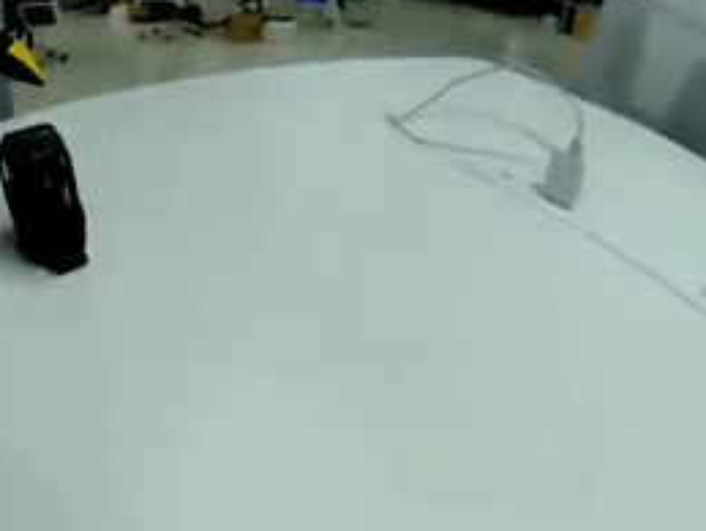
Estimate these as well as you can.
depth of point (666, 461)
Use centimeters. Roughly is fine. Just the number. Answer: 27
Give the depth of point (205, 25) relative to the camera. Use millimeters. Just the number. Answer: 4103
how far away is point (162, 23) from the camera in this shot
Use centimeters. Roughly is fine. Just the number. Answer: 409
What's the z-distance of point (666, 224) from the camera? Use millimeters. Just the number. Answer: 515
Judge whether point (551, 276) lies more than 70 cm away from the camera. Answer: no
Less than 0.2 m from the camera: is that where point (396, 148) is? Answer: no
